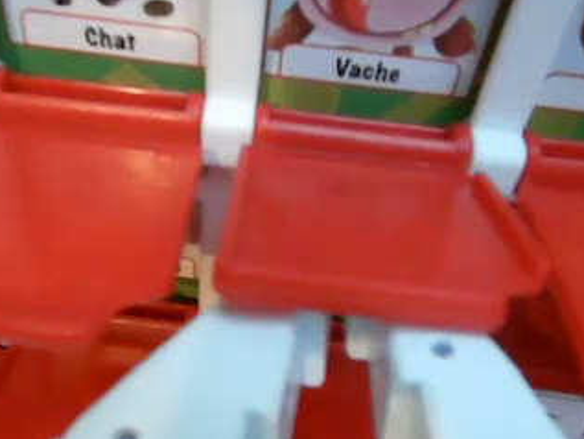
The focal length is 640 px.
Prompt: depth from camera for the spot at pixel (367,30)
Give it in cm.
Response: Close to 7.2 centimetres.

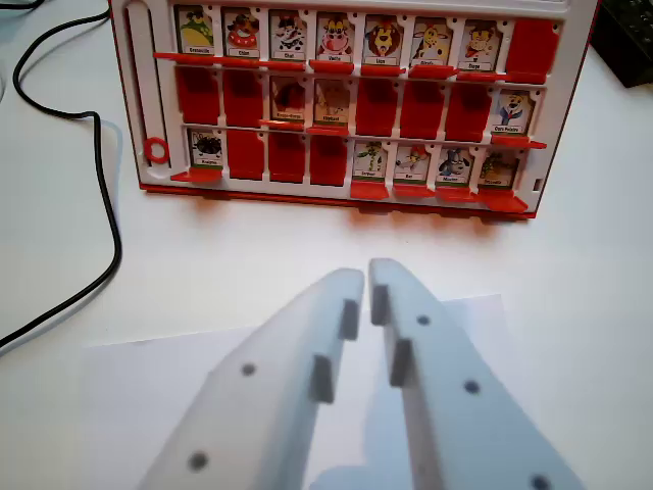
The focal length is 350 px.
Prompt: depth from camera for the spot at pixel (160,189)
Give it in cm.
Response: Close to 28.7 centimetres.

